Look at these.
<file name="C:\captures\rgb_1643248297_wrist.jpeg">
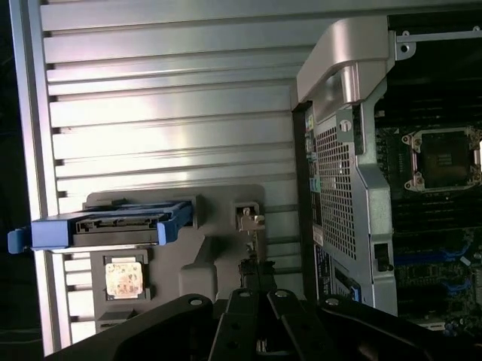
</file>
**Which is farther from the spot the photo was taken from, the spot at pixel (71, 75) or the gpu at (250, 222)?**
The spot at pixel (71, 75).

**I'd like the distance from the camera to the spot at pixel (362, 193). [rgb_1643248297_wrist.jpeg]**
0.210 metres.

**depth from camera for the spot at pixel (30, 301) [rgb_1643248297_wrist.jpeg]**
1.184 metres.

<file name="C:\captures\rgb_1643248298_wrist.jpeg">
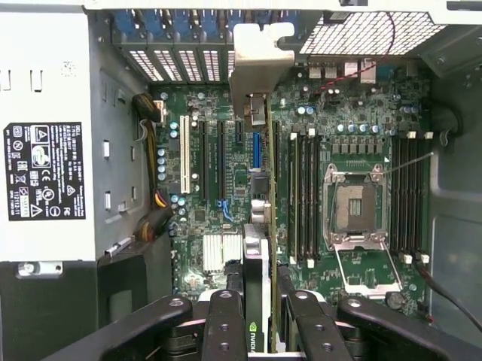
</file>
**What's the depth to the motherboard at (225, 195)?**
0.342 metres.

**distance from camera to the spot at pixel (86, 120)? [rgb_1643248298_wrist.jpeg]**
0.193 metres.

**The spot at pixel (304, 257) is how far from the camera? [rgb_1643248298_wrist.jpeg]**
0.341 metres.

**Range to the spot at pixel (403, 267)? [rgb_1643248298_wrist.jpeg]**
0.355 metres.

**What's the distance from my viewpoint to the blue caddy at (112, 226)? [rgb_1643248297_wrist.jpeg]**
0.215 metres.

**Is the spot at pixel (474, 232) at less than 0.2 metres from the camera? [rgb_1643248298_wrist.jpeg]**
No.

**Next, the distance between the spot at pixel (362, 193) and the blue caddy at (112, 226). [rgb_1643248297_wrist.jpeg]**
0.181 metres.

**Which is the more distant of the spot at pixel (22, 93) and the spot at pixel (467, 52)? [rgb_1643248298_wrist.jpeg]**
The spot at pixel (467, 52).

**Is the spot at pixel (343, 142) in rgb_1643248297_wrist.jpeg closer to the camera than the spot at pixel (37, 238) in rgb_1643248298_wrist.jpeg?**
No.

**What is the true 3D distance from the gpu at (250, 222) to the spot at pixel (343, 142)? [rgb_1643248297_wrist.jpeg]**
0.099 metres.

